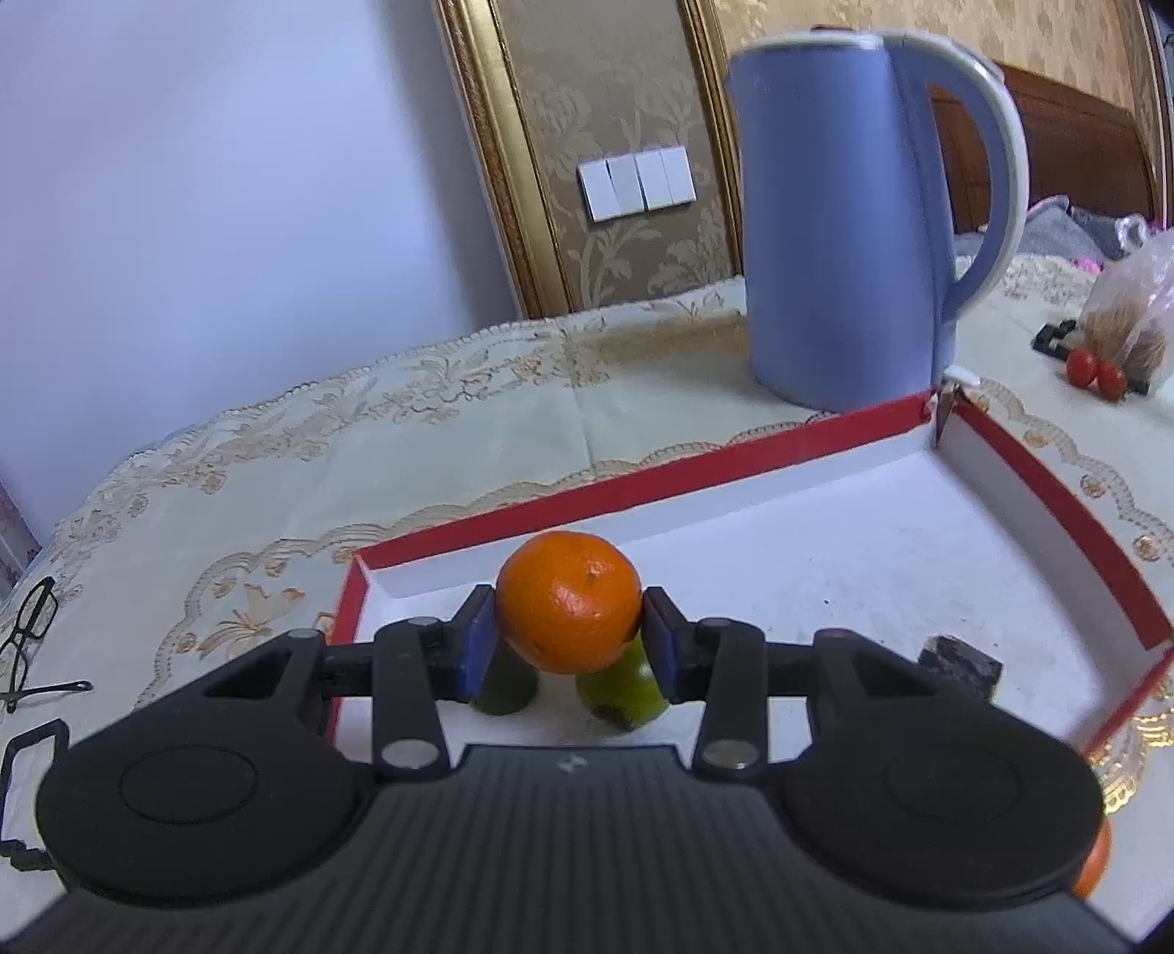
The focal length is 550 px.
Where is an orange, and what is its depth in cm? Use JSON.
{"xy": [569, 591], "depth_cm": 12.9}
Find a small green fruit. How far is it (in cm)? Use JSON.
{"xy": [621, 693], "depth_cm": 15.8}
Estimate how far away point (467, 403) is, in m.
0.435
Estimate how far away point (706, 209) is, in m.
0.774
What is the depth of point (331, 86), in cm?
62.7
